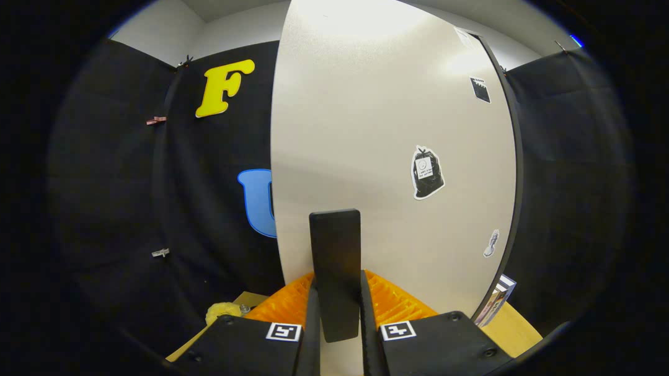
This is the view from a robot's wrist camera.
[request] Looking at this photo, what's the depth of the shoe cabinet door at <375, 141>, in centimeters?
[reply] Approx. 16.0 cm.
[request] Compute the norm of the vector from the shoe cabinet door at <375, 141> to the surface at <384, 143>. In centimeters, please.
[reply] Approx. 0.8 cm.
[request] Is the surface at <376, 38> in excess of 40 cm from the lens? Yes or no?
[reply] No.
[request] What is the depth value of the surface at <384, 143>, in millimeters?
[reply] Approx. 161 mm.
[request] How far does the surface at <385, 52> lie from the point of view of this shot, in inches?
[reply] Approx. 6.0 in.
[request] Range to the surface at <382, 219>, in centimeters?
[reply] Approx. 16.7 cm.
